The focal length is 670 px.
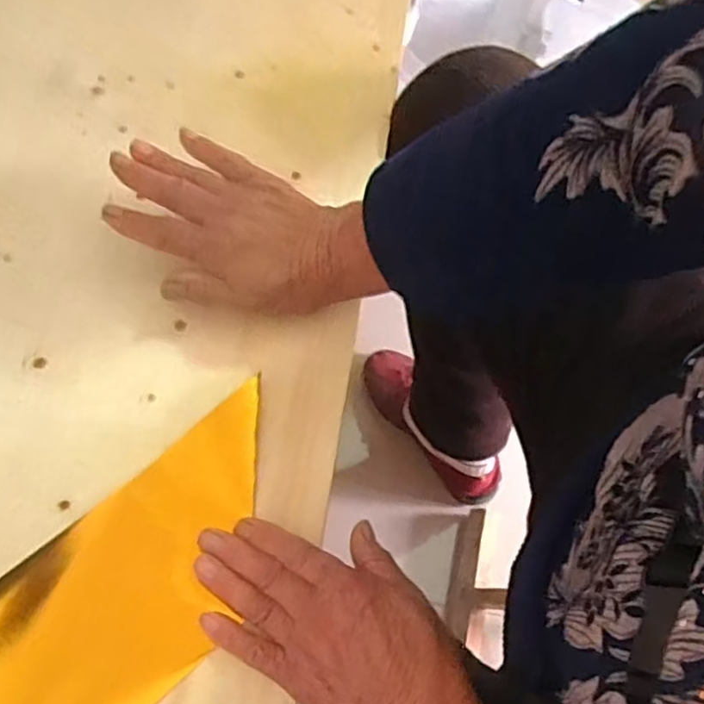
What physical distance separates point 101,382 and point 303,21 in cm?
33.8

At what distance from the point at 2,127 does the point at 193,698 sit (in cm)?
42.9

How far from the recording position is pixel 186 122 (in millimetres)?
543

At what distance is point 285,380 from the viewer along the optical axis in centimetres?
43.1

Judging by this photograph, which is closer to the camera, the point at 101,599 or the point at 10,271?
the point at 101,599

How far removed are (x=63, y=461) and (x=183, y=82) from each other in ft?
1.01

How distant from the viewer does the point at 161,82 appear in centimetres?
55.8

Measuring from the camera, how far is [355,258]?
0.41m

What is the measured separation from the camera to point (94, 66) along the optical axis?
0.56m

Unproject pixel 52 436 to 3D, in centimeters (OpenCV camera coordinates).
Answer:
(-18.7, 5.7, 41.9)

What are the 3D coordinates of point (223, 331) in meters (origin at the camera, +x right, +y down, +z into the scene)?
(-0.083, -0.008, 0.447)

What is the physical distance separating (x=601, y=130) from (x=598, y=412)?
0.23 m

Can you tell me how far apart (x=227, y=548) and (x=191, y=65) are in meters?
0.38

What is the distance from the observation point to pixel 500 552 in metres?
0.77

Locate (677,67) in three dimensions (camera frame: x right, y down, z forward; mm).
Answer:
(118, -98, 267)

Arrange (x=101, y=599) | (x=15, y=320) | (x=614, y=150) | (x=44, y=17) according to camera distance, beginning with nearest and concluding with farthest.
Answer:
(x=614, y=150)
(x=101, y=599)
(x=15, y=320)
(x=44, y=17)

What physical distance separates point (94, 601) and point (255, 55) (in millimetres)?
421

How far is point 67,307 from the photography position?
0.46 m

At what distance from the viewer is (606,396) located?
46.1cm

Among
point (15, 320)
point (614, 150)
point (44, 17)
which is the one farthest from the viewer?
point (44, 17)

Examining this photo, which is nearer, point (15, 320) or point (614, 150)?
point (614, 150)

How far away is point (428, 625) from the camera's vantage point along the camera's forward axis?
0.34 meters
